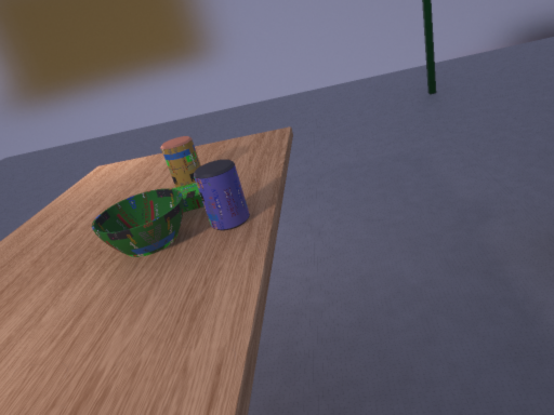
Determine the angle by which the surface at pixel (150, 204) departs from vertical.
21 deg
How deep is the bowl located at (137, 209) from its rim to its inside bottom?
7 centimetres
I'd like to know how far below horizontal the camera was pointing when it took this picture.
26 deg
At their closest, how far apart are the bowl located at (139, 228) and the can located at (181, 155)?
15 centimetres
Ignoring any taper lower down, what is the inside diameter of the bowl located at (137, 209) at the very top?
15 centimetres
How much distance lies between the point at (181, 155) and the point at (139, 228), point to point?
30 centimetres
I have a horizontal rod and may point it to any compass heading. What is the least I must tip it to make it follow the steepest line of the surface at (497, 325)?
0 deg
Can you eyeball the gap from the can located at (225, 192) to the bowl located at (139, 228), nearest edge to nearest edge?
3 centimetres
